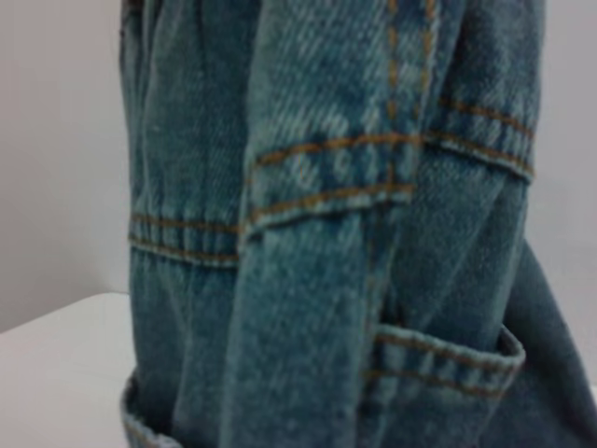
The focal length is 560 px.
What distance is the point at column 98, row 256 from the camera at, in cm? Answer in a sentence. The z-distance from the camera to the point at column 98, row 256 is 67.8 centimetres.
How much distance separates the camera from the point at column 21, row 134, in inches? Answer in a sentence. From where the picture was taken, the point at column 21, row 134 is about 25.3 inches away.
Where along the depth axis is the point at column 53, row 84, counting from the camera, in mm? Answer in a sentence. Along the camera's viewing axis, the point at column 53, row 84 is 610 millimetres out.
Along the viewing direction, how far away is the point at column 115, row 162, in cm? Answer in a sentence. The point at column 115, row 162 sits 61.0 centimetres from the camera.
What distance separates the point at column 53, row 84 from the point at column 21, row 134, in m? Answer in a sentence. The estimated distance from the point at column 21, row 134 to the point at column 53, row 84 is 0.077 metres.
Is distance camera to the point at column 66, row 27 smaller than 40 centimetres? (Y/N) N
